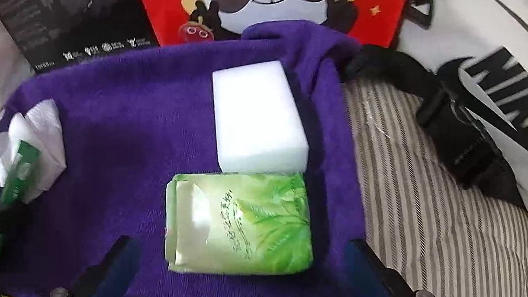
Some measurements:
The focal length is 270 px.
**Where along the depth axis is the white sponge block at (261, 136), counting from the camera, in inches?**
5.8 in

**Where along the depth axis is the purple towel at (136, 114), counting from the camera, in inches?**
8.2 in

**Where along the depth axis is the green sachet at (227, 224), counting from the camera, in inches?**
5.1 in

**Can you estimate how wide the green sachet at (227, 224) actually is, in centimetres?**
5.2 cm

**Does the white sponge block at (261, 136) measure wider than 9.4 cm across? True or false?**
false

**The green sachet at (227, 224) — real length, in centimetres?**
7.4 cm

